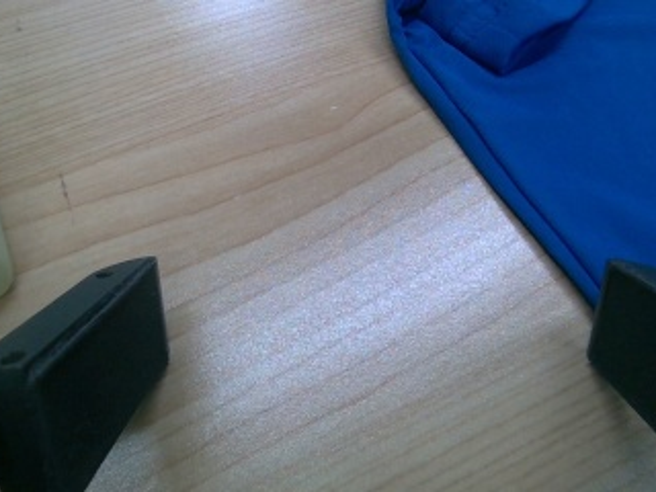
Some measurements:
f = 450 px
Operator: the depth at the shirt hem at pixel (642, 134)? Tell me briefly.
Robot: The depth of the shirt hem at pixel (642, 134) is 123mm.
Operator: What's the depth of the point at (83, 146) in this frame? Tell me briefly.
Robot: The distance between the lens and the point at (83, 146) is 127mm.
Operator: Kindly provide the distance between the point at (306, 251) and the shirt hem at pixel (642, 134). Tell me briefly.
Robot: Between the point at (306, 251) and the shirt hem at pixel (642, 134), the distance is 101mm.
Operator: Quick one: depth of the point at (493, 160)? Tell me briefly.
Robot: From the viewpoint of this photo, the point at (493, 160) is 119mm away.
